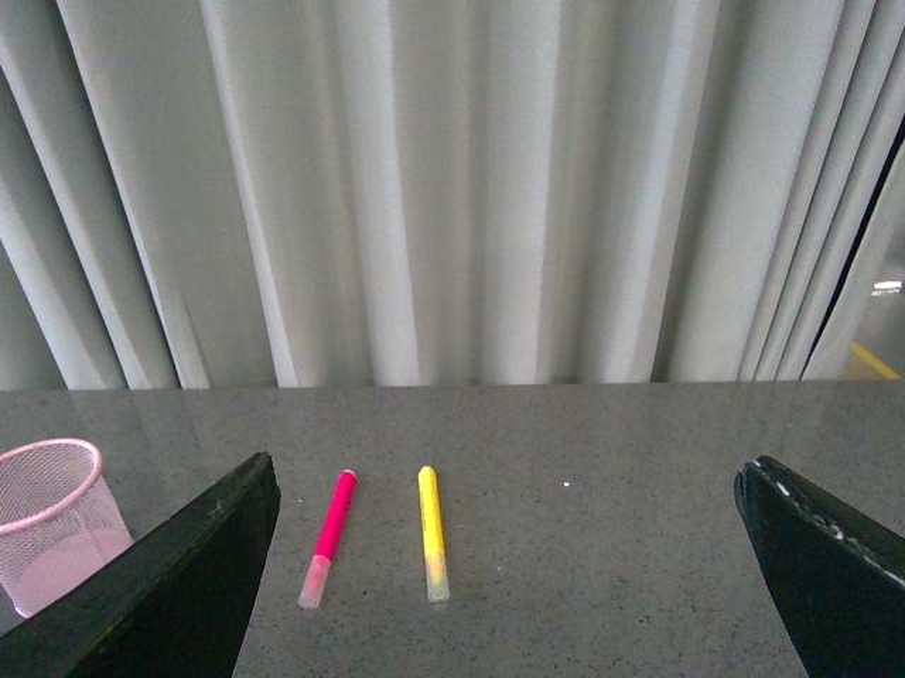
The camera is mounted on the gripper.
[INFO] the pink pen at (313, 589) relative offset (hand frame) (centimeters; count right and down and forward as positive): (-11.1, 29.0, 18.9)
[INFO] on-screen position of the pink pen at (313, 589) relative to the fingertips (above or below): below
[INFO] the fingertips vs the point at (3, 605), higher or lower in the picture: higher
